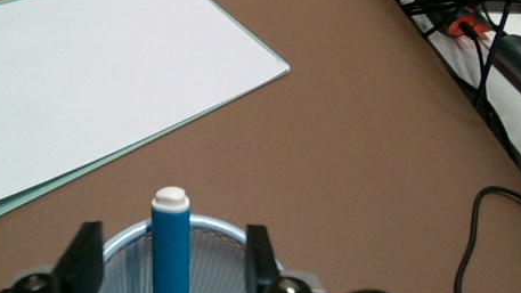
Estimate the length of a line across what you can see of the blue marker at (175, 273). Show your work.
Actual size ≈ 1.4 cm
Edge pixels: (153, 273), (188, 273)
Size in pixels = 188 - 153 = 35 px
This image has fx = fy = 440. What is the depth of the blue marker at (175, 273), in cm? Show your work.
Distance from the camera = focal length * actual size / size in pixels = 440 * 1.4 / 35 = 17.6 cm
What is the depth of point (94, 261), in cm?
14.4
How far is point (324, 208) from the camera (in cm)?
31.6
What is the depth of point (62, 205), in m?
0.288
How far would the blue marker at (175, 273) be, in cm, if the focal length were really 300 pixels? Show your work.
Distance from the camera = focal length * actual size / size in pixels = 300 * 1.4 / 35 = 12.0 cm
